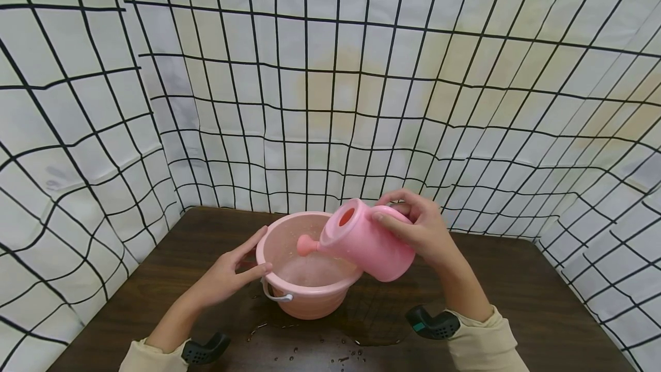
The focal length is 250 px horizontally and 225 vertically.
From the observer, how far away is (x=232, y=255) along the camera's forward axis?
39.2 centimetres

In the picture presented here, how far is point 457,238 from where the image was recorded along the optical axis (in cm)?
73.6

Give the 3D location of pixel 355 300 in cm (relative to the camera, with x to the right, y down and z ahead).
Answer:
(2.9, 27.1, 53.2)

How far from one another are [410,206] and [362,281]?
282 millimetres

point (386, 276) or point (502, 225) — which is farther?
point (502, 225)

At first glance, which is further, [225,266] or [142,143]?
[142,143]

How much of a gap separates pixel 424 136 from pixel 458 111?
3.52 inches

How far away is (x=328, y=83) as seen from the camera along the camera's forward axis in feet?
1.611

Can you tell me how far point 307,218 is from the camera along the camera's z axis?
51.6cm

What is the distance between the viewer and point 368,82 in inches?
19.35

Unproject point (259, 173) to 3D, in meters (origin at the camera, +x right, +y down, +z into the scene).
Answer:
(-0.206, -0.034, 0.632)

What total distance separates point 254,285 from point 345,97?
0.472 meters

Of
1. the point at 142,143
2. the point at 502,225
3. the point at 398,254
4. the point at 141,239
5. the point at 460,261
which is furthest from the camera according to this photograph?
the point at 502,225

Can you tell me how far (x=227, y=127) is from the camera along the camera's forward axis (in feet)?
1.857

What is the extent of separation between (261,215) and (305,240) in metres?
0.316

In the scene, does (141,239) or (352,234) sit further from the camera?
(141,239)

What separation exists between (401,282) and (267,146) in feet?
1.503

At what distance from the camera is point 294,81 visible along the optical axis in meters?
0.481

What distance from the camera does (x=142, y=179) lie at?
0.489m

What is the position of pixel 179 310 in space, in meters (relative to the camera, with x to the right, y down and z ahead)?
(-0.216, 0.184, 0.334)

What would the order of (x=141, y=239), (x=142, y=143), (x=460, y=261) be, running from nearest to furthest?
(x=460, y=261) < (x=142, y=143) < (x=141, y=239)

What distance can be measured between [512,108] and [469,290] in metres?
0.417

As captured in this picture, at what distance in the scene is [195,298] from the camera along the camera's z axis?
343mm
